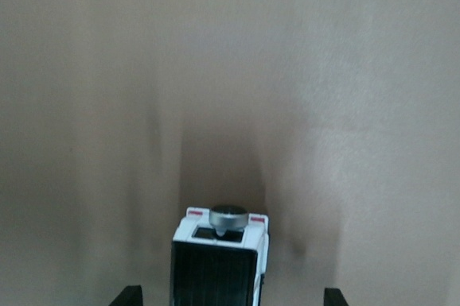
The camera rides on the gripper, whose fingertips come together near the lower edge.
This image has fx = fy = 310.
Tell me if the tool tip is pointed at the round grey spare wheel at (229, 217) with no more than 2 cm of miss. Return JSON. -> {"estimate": false}
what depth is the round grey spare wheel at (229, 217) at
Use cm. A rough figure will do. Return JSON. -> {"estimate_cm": 16}
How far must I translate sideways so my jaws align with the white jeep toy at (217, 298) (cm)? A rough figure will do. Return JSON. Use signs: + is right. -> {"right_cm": -1}
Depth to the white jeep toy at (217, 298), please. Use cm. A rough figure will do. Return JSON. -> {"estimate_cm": 15}
